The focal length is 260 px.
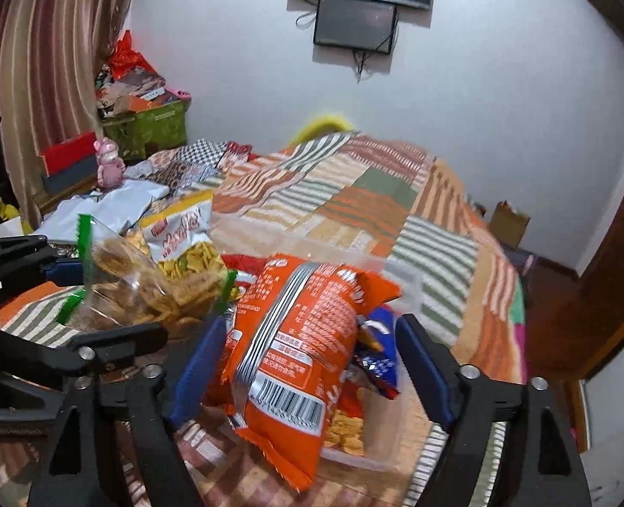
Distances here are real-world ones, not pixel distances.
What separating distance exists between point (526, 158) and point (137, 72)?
2625mm

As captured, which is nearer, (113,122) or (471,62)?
(471,62)

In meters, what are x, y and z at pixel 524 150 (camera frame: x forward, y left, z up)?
(1.074, -1.227, 0.587)

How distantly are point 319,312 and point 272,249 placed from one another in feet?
0.613

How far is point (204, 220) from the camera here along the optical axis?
0.572ft

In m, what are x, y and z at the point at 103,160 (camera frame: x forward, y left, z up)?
(0.740, 0.801, 0.356)

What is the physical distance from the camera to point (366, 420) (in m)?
0.177

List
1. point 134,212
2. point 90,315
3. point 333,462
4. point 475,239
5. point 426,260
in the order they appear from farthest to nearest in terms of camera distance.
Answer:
1. point 134,212
2. point 475,239
3. point 426,260
4. point 333,462
5. point 90,315

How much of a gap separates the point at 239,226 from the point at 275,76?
1.354 meters

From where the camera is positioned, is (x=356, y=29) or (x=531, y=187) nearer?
(x=356, y=29)

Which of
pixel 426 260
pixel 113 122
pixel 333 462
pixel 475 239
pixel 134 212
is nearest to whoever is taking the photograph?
pixel 333 462

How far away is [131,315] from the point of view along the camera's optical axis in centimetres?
11.9

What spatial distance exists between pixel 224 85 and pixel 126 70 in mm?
847

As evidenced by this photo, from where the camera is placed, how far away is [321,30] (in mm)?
980

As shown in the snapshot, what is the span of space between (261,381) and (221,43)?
1779 mm

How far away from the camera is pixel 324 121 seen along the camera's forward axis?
1358 millimetres

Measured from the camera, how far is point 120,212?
23.70 inches

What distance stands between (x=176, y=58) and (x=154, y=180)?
1127mm

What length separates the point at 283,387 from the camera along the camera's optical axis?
0.095 metres

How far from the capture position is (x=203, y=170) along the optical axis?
2.925 ft

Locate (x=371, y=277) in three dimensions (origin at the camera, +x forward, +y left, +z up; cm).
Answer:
(13.4, -3.1, -1.2)

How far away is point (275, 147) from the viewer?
1.524 metres

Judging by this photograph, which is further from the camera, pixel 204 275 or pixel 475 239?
pixel 475 239
